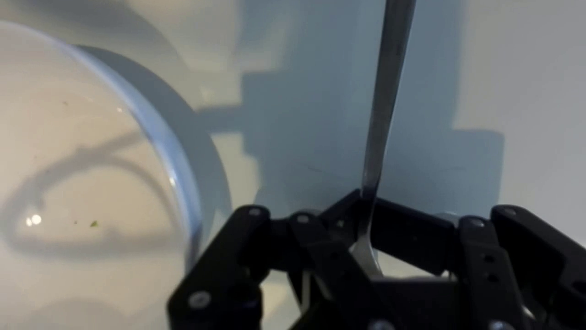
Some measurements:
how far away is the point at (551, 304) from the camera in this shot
9.7 cm.

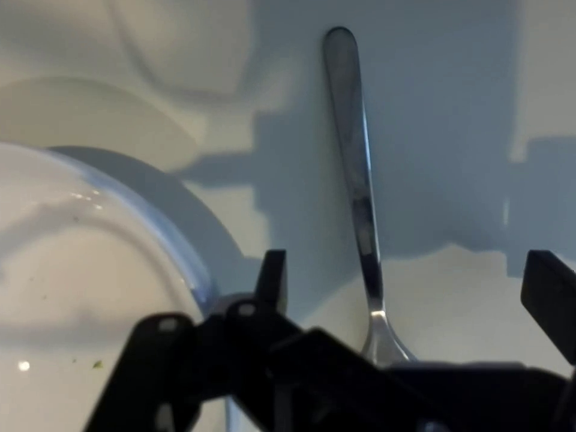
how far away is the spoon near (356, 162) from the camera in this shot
17.8 cm.

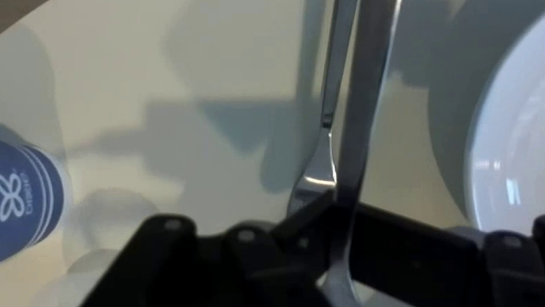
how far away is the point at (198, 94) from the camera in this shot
29.9 cm.

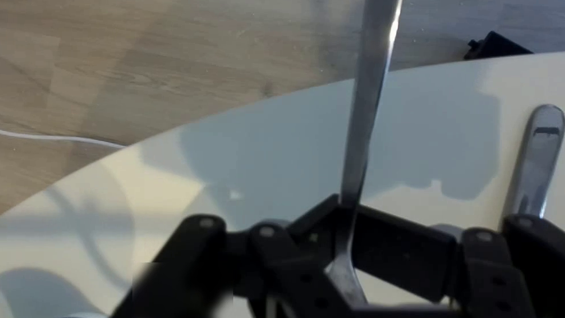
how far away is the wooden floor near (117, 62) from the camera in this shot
107.8 cm.

